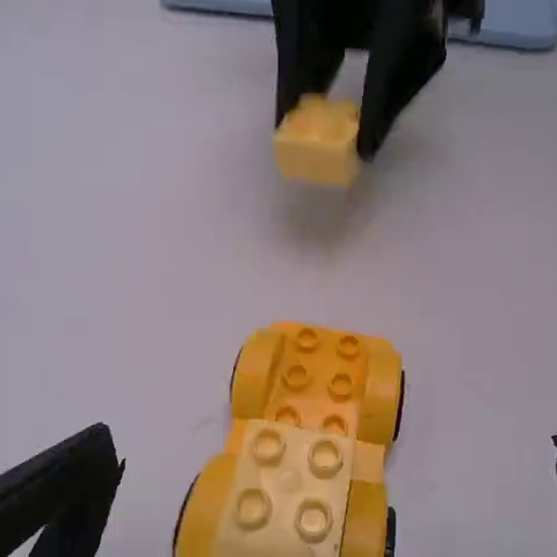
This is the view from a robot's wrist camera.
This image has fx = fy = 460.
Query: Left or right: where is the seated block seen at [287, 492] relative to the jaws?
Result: left
